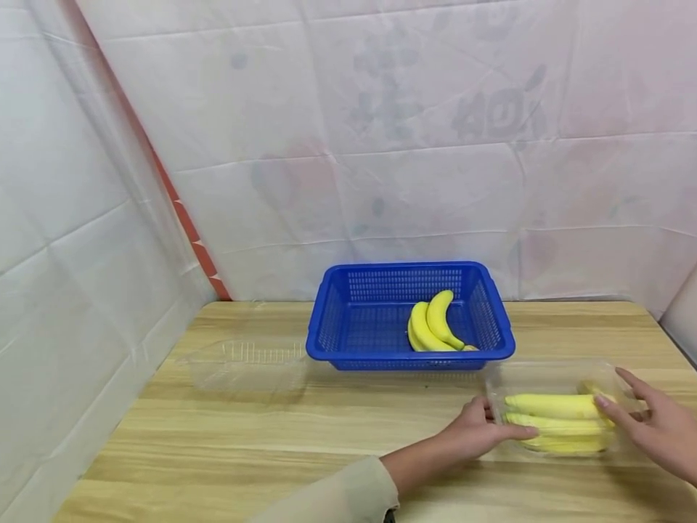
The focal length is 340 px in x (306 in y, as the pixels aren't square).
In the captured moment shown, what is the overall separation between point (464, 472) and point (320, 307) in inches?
14.56

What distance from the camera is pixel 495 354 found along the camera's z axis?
20.61 inches

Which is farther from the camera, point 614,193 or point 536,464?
point 614,193

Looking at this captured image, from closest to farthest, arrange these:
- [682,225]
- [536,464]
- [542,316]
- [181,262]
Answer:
1. [536,464]
2. [682,225]
3. [542,316]
4. [181,262]

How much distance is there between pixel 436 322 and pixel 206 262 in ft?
1.72

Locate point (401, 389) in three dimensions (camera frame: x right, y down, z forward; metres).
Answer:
(0.094, 0.254, 0.595)

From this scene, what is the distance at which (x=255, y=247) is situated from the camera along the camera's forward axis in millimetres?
732

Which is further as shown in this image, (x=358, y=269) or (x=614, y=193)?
(x=358, y=269)

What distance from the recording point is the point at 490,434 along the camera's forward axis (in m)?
0.41

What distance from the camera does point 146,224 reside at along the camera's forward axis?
2.138 feet

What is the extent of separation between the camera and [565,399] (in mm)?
467

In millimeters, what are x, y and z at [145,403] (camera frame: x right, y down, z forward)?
(-364, 284, 638)

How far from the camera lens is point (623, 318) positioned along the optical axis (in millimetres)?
639

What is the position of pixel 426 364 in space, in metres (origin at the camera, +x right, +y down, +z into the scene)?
(0.134, 0.197, 0.570)

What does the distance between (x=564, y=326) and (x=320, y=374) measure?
0.49m

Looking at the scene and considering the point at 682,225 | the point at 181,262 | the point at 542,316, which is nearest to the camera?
the point at 682,225

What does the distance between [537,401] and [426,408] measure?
182 millimetres

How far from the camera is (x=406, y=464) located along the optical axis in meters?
0.39

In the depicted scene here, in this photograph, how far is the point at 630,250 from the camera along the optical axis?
61.2 centimetres

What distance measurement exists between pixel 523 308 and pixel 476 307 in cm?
12.3

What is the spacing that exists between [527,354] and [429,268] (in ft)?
0.88

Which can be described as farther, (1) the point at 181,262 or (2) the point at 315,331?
(1) the point at 181,262

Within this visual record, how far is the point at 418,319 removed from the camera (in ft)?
2.14
